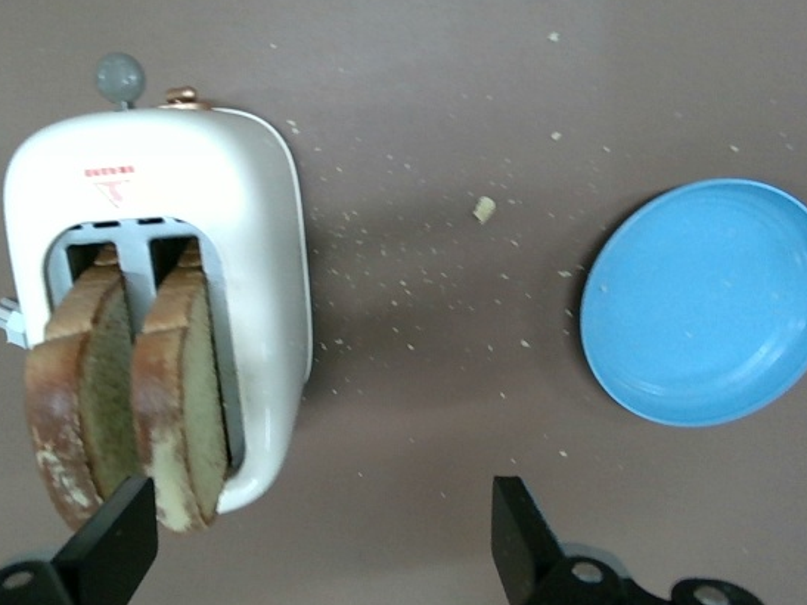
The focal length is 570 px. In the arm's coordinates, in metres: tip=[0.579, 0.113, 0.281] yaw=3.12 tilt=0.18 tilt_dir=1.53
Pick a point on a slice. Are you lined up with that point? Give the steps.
Slice: pixel (174, 381)
Spot straight below the gripper: (349, 253)
Offset right in the image ≈ -0.062 m
Offset up in the image ≈ 0.006 m, after correcting for the viewing angle (in raw pixels, the point is below the landing spot)
Image right, in the arm's axes = (cos(yaw), sin(yaw)) = (cos(3.12), sin(3.12)) = (-1.000, 0.022)
Image up, in the arm's axes = (-sin(yaw), cos(yaw)) = (-0.022, -1.000)
Move = offset right · image right + offset up · image up = -0.062 · (-1.000, 0.022) + 0.006 · (-0.022, -1.000) = (0.062, -0.007) m
Target = tip + move = (0.579, 0.113) + (0.062, -0.007) = (0.641, 0.106) m
Distance to move = √(0.062² + (-0.007)²) = 0.062 m
Lined up (within 0.02 m)? 0.062 ≥ 0.02, so no
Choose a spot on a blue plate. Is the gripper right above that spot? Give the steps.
Blue plate: pixel (705, 307)
Spot straight below the gripper: (349, 253)
Offset right in the image ≈ 0.283 m
Offset up in the image ≈ -0.050 m
Image right, in the arm's axes = (cos(yaw), sin(yaw)) = (cos(3.12), sin(3.12)) = (-1.000, 0.022)
Image up, in the arm's axes = (-sin(yaw), cos(yaw)) = (-0.022, -1.000)
Move = offset right · image right + offset up · image up = 0.283 · (-1.000, 0.022) + (-0.050) · (-0.022, -1.000) = (-0.282, 0.056) m
Target = tip + move = (0.579, 0.113) + (-0.282, 0.056) = (0.297, 0.169) m
Distance to move = √((-0.282)² + 0.056²) = 0.288 m
Lined up (within 0.02 m)? 0.288 ≥ 0.02, so no
